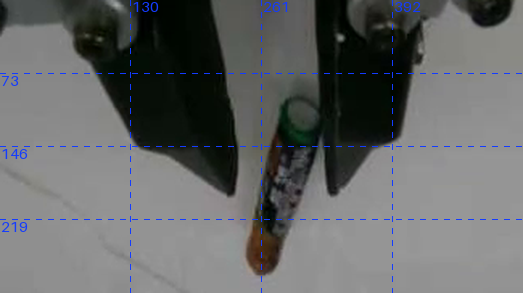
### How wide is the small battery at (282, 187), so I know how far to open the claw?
10 millimetres

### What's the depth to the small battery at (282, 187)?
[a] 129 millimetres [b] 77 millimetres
a

